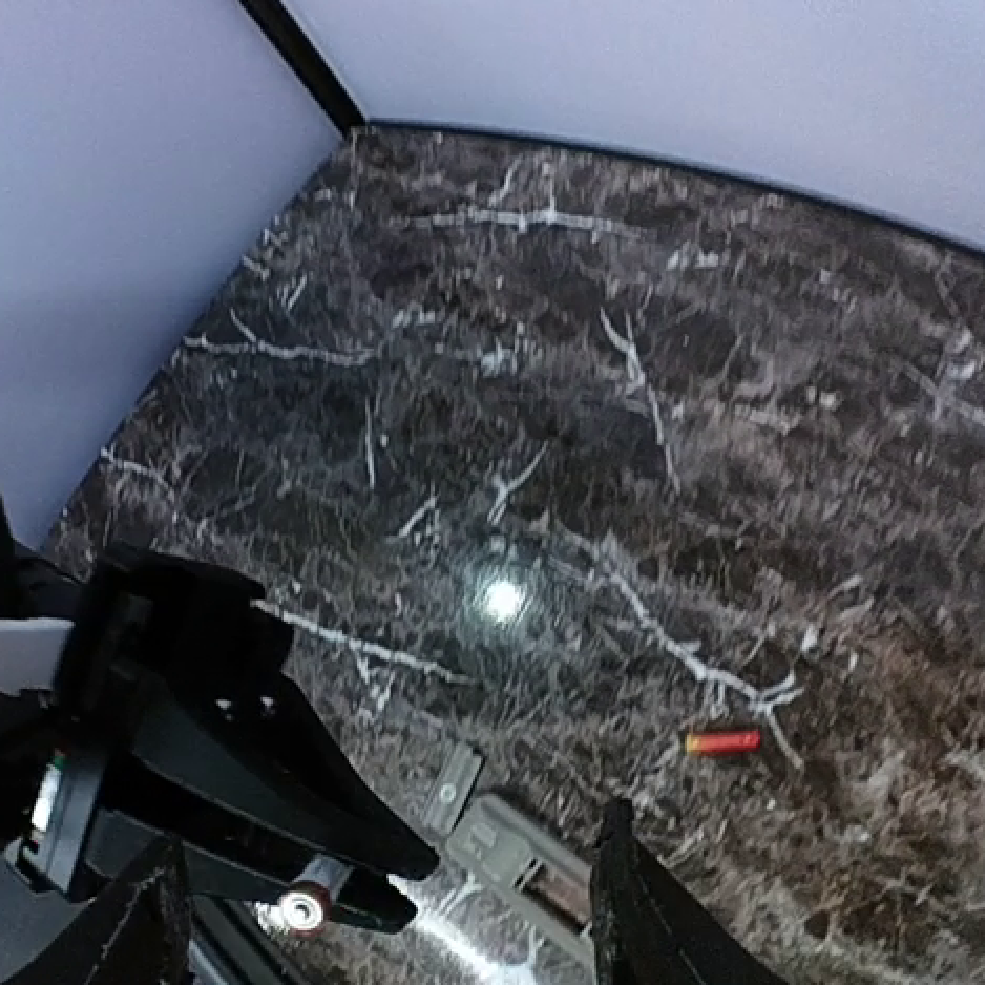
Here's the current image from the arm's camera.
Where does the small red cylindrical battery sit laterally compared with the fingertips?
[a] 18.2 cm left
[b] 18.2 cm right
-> b
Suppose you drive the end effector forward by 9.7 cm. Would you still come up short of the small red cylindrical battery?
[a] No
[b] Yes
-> b
